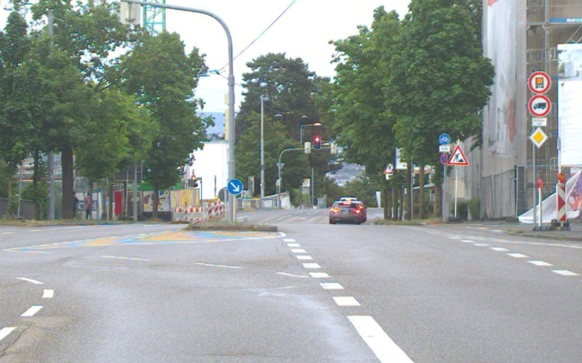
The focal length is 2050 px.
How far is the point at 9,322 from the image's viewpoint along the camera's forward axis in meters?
19.8

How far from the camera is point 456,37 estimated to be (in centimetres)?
7586

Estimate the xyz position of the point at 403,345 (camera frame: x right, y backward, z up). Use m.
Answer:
(0.95, -17.36, -1.38)

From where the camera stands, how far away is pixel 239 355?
53.9 feet

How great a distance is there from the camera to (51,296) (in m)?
23.4

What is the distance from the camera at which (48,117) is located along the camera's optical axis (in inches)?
3080

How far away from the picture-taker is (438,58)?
7568 centimetres

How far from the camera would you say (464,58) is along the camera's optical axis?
76335 millimetres

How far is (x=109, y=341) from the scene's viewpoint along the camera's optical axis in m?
17.8

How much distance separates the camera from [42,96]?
77.7 metres
